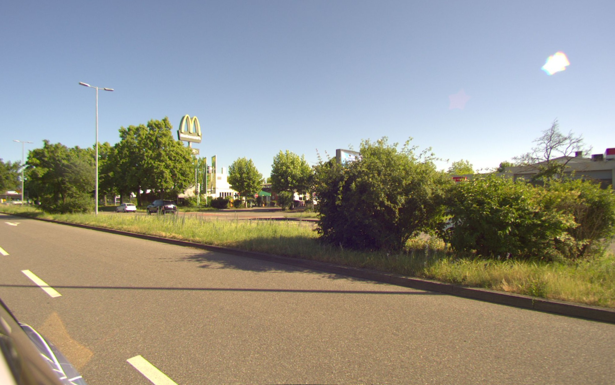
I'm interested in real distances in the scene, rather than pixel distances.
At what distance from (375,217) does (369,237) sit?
631 mm

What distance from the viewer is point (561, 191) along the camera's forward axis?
215 inches

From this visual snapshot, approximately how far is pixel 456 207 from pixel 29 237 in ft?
52.0

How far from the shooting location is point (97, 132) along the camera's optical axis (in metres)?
25.4

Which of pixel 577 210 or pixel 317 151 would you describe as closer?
pixel 577 210

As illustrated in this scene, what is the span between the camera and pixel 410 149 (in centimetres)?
800

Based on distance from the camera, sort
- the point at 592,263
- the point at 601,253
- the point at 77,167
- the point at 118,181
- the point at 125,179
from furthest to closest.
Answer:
the point at 118,181
the point at 125,179
the point at 77,167
the point at 601,253
the point at 592,263

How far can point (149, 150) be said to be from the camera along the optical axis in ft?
185

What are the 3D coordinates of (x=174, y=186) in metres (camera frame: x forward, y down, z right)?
(59.09, -0.94, -23.68)

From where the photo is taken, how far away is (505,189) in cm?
565

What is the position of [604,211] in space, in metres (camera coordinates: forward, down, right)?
(5.52, 0.33, 5.21)

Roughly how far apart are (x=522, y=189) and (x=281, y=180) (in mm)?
37539

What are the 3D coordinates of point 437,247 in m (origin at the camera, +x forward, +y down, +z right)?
(7.63, 1.29, 3.22)

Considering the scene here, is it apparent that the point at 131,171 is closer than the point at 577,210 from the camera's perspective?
No

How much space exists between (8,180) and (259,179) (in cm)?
5381

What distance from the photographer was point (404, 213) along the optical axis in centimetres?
686

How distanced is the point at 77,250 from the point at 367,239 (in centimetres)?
848

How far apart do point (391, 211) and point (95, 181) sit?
25.7 metres

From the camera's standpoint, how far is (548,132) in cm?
2075

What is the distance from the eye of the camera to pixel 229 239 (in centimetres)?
913

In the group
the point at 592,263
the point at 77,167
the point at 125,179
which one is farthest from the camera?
the point at 125,179

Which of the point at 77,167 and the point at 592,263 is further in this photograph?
the point at 77,167

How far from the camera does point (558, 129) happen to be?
20.5 meters
